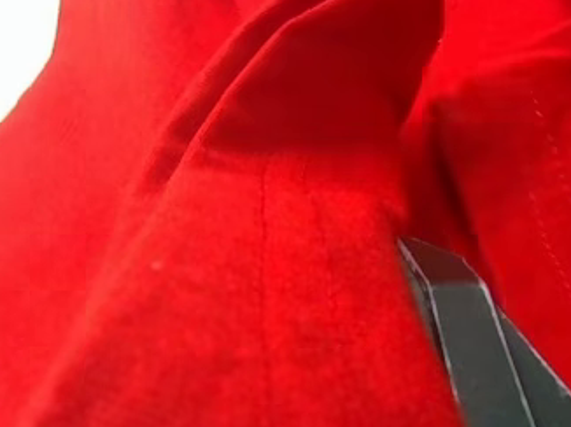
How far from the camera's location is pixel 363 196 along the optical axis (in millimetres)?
83

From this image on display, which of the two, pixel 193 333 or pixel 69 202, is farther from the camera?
pixel 69 202

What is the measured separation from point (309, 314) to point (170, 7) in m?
0.109

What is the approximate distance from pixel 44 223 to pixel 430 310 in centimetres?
8.8

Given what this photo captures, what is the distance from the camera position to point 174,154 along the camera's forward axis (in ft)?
0.286

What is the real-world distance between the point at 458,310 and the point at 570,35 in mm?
68

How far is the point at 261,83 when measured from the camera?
3.34 inches

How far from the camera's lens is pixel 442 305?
0.067 meters

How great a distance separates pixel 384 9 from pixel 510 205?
0.116 feet

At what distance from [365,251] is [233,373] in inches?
0.79

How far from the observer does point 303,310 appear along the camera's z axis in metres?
0.062

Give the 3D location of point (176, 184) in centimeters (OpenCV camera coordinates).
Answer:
(-1.2, -0.3, 7.4)

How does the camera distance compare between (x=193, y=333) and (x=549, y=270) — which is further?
(x=549, y=270)

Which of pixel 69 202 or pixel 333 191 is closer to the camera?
pixel 333 191

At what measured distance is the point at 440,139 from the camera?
116mm

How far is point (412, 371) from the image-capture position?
6.1 cm

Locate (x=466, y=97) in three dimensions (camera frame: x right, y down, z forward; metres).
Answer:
(0.030, -0.020, 0.115)

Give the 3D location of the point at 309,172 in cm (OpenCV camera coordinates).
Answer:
(0.3, -0.5, 8.1)

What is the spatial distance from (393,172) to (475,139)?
24 millimetres

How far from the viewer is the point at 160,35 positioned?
147mm

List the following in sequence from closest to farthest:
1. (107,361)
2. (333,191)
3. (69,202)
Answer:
1. (107,361)
2. (333,191)
3. (69,202)

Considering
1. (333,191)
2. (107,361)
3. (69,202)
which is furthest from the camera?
(69,202)

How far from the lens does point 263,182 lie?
7.5 centimetres
